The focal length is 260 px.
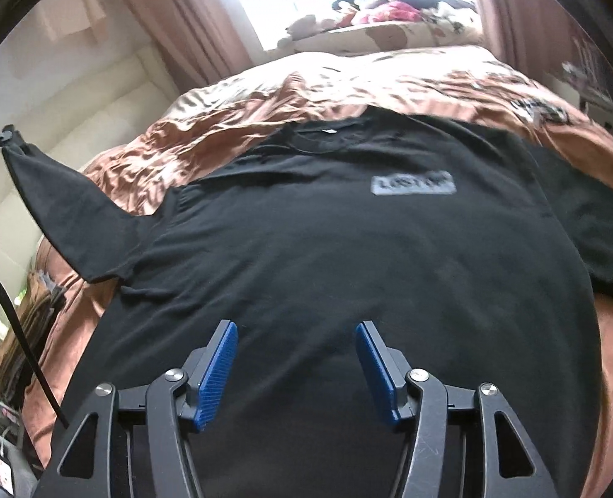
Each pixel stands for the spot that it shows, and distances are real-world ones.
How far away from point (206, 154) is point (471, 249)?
0.543 metres

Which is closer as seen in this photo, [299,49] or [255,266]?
[255,266]

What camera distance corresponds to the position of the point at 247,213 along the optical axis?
323 mm

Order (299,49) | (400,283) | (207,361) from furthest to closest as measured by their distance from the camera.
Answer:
(299,49) → (400,283) → (207,361)

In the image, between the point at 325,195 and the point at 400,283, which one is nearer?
the point at 400,283

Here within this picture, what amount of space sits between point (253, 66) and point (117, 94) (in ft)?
2.638

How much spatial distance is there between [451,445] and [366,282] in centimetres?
12.0

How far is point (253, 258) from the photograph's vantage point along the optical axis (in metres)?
0.243

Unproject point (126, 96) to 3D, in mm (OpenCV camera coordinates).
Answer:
(-1001, -887, 1057)

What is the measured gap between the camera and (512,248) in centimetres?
16.0

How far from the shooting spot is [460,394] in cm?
6.5

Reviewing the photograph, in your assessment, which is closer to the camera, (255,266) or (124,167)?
(255,266)

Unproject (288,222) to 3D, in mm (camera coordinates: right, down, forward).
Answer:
(-18, -28, 274)

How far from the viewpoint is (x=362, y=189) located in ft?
0.899

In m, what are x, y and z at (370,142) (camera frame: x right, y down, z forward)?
(0.094, -0.156, 0.358)

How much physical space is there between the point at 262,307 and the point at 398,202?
15.7 cm

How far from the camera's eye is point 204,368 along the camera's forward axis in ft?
0.258

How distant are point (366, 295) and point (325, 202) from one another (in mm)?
134

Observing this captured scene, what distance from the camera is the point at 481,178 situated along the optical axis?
22.6 centimetres

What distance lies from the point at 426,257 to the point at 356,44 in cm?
143.6

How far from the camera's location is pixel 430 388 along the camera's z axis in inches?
2.54

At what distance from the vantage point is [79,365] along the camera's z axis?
0.198m

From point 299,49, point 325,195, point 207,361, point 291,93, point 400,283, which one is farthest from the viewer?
point 299,49
